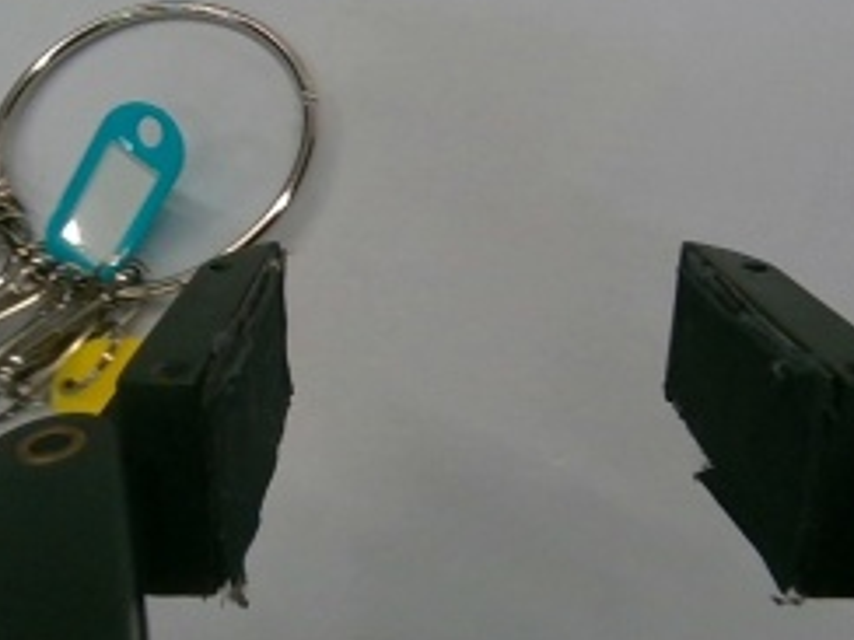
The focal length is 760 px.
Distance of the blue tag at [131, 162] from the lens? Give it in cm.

17.4 centimeters, roughly.

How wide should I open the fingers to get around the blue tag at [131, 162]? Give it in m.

0.022 meters wide.

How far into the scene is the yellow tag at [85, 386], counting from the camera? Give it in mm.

I'd estimate 164 millimeters.

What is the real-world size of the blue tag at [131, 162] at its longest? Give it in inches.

About 1.6 inches, I think.

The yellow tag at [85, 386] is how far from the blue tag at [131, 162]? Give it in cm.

Estimated: 5.1 centimeters.

